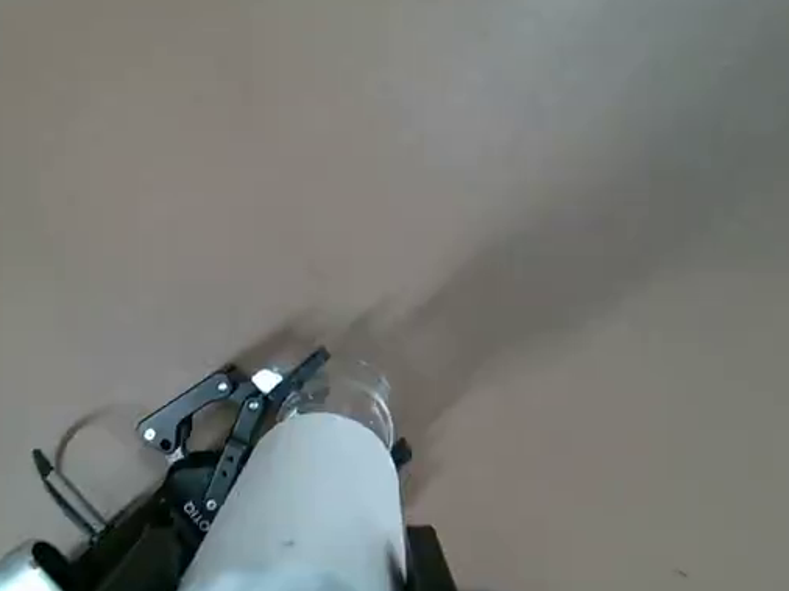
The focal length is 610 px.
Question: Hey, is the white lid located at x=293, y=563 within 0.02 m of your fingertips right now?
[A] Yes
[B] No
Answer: B

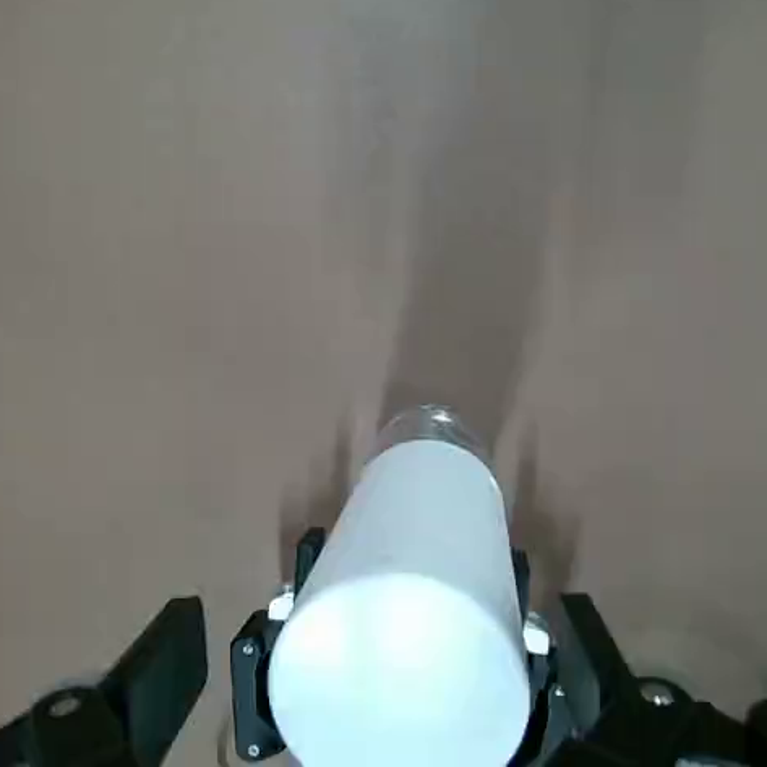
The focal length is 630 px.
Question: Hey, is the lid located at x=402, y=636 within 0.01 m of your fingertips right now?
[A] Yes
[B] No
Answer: B

